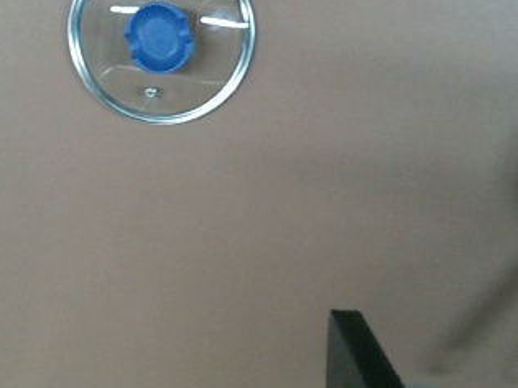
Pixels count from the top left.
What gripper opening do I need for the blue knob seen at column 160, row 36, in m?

0.054

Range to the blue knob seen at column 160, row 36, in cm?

54.6

